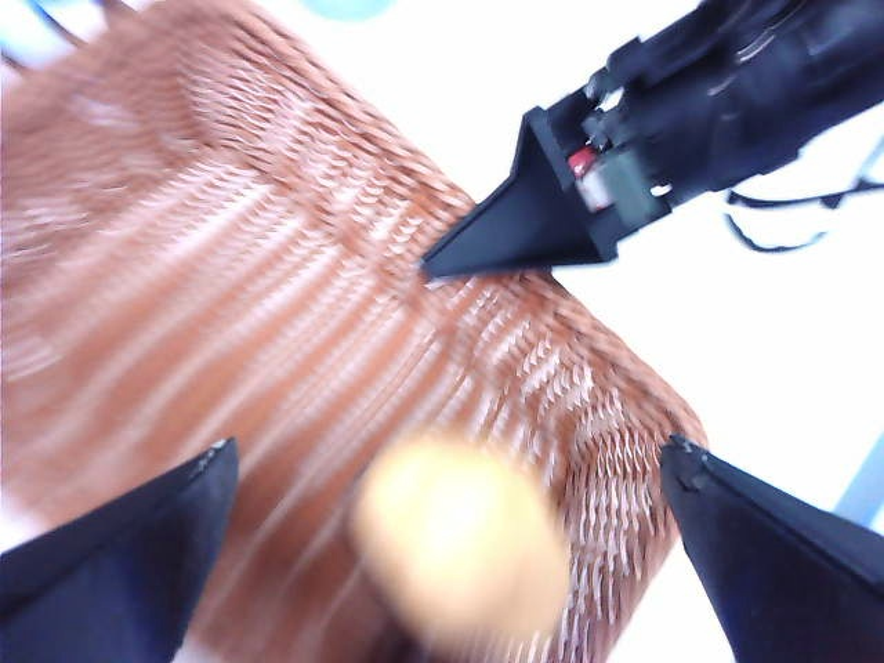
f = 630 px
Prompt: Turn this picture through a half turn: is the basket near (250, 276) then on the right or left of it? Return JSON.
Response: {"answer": "right"}

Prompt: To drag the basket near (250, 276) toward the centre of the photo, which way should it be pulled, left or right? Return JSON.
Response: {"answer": "right"}

